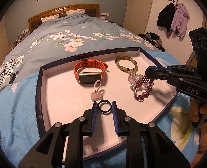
Input: The tray at <42, 90>: more than 0.2 meters from the lens or not? Answer in JSON.
Output: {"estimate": false}
Input: How far is point <124, 36> from me, looking through this camera, in m? Answer in JSON.
Output: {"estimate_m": 0.641}
Input: What is the depth value of point <66, 39>, in m? Answer in JSON.
Output: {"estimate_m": 0.404}
Input: Please determine how far apart point <98, 141> and the tray at <42, 90> are. Give it in m. Answer in JSON.
Output: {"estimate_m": 0.135}
Input: Point <130, 63> is how far from the camera, in m? Answer in JSON.
Output: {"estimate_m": 0.216}
Input: Camera-to-point <137, 40> range, in m? Answer in JSON.
Output: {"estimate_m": 0.631}
